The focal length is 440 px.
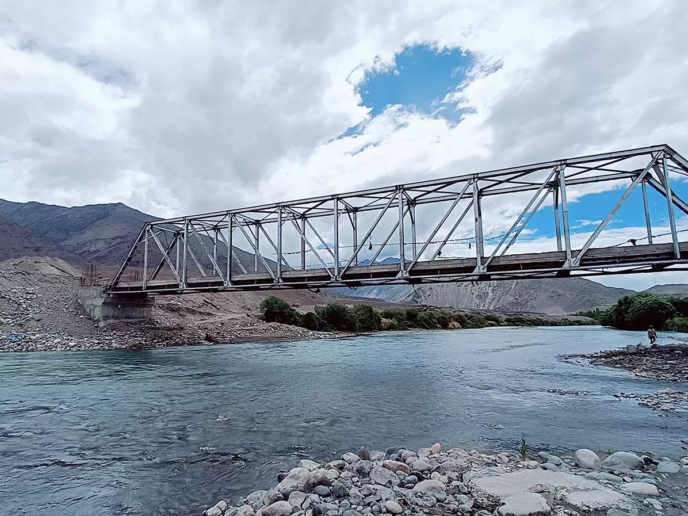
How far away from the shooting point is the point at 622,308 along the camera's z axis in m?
64.8

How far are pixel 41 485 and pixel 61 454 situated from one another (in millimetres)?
1710

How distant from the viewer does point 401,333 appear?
241ft

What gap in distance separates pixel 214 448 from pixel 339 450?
2.42 metres

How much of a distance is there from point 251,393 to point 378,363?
1221 centimetres

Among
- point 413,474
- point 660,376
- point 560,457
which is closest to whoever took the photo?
point 413,474

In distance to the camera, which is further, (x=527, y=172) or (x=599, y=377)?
(x=527, y=172)

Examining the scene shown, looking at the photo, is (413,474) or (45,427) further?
(45,427)

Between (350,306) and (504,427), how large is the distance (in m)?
62.9

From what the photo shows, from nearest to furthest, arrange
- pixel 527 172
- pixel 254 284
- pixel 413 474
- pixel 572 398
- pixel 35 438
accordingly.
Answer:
pixel 413 474, pixel 35 438, pixel 572 398, pixel 527 172, pixel 254 284

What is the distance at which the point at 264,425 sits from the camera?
10501 mm

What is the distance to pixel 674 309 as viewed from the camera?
53217 millimetres

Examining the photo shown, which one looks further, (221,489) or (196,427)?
(196,427)

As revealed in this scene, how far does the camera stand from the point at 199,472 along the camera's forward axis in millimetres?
7166

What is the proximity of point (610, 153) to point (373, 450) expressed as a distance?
62.4ft

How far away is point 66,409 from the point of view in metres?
12.0

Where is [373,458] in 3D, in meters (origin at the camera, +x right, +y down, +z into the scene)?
(0.45, 3.28, 7.26)

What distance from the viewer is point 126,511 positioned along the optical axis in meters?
5.73

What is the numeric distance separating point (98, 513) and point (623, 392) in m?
15.1

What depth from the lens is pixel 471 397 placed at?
14.5m

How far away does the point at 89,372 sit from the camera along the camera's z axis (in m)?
19.9

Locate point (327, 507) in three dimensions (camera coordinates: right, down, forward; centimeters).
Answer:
(-20, 283, 503)

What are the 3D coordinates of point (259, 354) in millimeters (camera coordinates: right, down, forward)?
(-6150, 6950, 31398)
